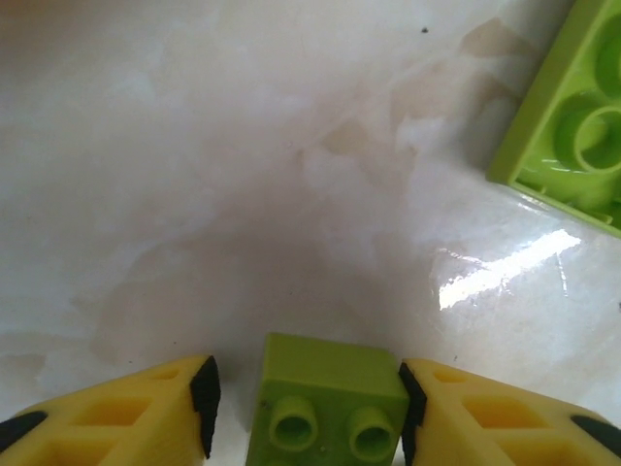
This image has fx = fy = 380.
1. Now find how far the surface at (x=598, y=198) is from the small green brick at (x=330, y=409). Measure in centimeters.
approximately 7.1 cm
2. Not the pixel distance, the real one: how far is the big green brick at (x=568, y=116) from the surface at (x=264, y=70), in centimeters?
approximately 6.3 cm
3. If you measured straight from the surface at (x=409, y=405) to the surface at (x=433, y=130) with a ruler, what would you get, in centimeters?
approximately 6.0 cm
